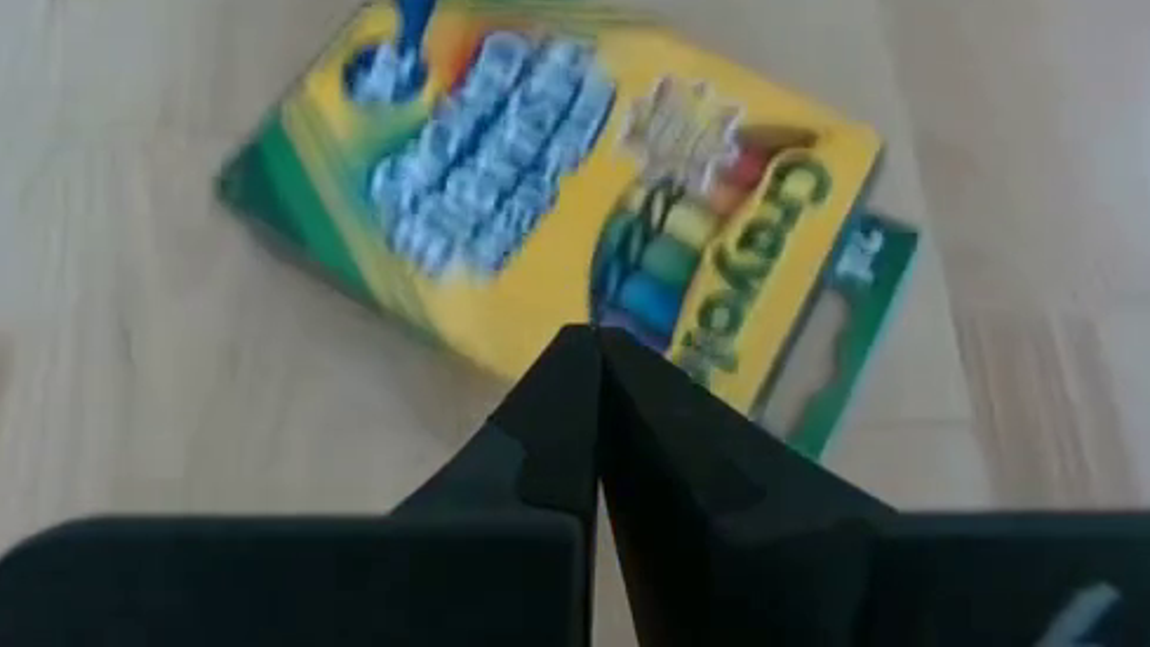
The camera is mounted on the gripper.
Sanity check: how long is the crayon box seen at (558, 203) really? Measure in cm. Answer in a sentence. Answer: Measured end to end, the crayon box seen at (558, 203) is approximately 12.2cm.
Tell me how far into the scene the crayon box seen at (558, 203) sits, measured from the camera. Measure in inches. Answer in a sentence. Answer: The distance between the lens and the crayon box seen at (558, 203) is 5.4in.
